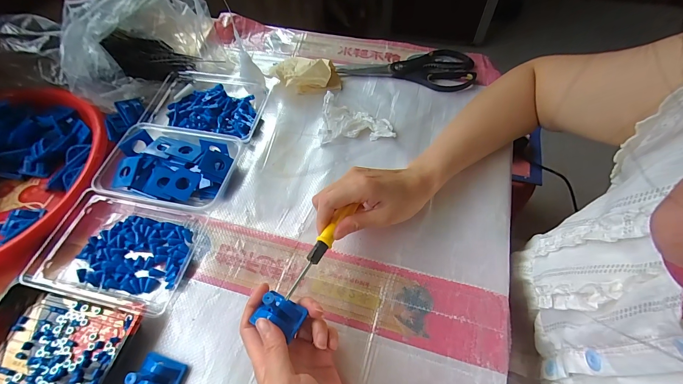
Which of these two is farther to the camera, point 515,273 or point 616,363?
point 515,273

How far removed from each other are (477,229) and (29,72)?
70.1 cm

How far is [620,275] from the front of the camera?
24.6 cm

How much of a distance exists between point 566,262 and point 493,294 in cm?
7.7

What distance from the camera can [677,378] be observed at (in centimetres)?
20.4

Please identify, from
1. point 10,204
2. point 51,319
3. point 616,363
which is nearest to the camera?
point 616,363

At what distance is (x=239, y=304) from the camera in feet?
1.09

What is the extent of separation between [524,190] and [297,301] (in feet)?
2.25

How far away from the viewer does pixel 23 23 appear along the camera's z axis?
0.44m

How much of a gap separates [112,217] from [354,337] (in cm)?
34.3

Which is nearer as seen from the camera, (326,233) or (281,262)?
(326,233)

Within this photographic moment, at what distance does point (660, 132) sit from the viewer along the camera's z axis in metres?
0.22

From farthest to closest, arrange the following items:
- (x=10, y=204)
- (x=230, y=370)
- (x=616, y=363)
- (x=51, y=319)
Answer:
1. (x=10, y=204)
2. (x=51, y=319)
3. (x=230, y=370)
4. (x=616, y=363)

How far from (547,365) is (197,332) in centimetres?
37.8

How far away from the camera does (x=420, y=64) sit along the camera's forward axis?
20.21 inches

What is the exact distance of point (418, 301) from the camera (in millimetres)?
325

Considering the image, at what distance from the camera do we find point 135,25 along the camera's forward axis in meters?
0.52

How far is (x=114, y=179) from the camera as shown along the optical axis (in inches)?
15.65

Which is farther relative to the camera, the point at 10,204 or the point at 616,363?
the point at 10,204

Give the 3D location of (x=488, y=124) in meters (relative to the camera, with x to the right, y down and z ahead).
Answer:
(0.188, -0.086, 0.391)

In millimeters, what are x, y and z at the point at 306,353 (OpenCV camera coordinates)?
(-33, 151, 286)

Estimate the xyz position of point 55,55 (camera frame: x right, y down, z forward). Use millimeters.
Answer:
(-417, -200, 446)

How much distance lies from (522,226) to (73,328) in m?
1.05
